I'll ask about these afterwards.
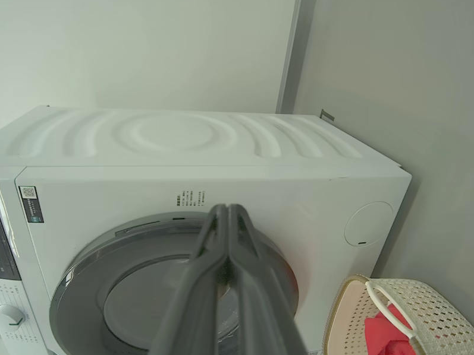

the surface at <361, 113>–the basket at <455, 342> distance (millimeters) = 534
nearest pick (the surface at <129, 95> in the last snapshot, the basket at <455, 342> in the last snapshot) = basket at <455, 342> in the last snapshot
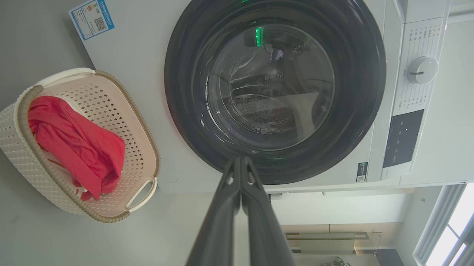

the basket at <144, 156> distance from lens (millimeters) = 474
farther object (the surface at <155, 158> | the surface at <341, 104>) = surface at <155, 158>
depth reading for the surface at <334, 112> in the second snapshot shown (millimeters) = 412
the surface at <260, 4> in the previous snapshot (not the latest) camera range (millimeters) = 931
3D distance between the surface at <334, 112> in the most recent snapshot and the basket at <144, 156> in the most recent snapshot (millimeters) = 490
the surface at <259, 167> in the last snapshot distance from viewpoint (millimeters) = 483
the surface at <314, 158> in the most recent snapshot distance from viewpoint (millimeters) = 455
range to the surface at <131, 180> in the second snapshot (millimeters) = 471
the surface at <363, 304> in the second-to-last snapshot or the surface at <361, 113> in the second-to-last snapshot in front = surface at <363, 304> in the second-to-last snapshot
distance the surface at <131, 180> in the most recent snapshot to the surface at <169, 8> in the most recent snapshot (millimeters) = 430
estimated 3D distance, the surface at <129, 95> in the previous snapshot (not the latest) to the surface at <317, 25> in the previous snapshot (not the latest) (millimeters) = 659
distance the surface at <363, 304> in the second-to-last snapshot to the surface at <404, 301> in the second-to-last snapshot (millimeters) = 91
